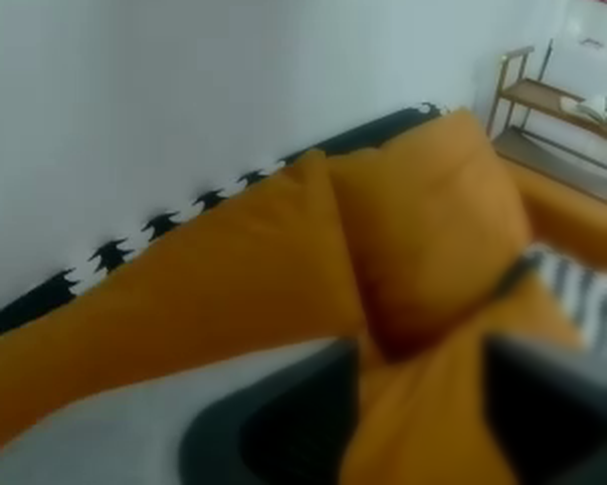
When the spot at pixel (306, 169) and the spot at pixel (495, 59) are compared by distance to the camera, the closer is the spot at pixel (306, 169).
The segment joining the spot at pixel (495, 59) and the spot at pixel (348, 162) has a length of 85.5 cm.
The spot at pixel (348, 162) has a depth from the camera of 41.4 cm.
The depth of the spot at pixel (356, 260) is 42.0 cm.
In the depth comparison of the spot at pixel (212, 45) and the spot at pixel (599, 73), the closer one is the spot at pixel (212, 45).
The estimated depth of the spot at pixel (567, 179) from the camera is 76.4 cm.
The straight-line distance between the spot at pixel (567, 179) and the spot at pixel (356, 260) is 92.2 cm.
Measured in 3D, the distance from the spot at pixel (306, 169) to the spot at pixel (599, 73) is 141.5 cm.
